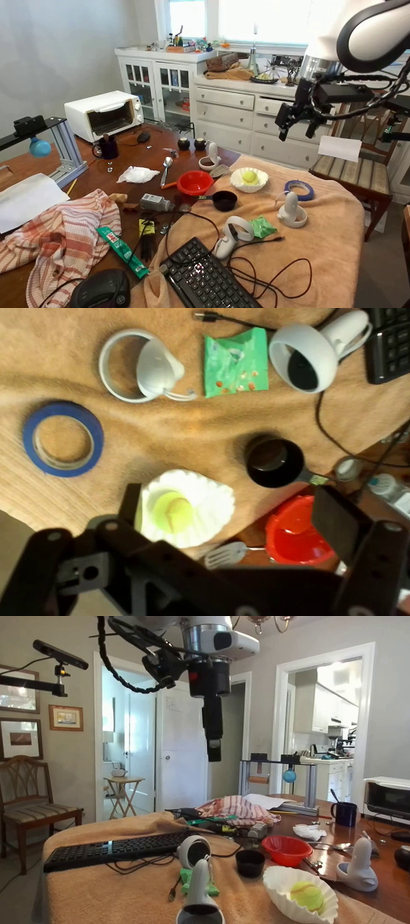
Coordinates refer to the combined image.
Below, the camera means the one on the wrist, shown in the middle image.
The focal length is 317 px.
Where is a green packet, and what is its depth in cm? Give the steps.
Pixel: (236, 362)
Edges: (204, 366), (267, 358)
Size in the image = √((267 - 204)² + (366 - 358)²) = 64 px
Real size ≈ 8.9 cm
Depth = focal length · real size / size in the image = 317 · 8.9 / 64 = 44.1 cm
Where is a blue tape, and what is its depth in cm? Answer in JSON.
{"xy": [62, 408], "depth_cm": 42.2}
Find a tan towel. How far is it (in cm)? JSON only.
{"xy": [164, 433], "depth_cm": 47.0}
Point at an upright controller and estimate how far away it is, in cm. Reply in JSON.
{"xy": [155, 368], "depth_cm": 33.1}
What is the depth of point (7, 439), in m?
0.458
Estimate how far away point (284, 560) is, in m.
0.554
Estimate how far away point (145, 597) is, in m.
0.099
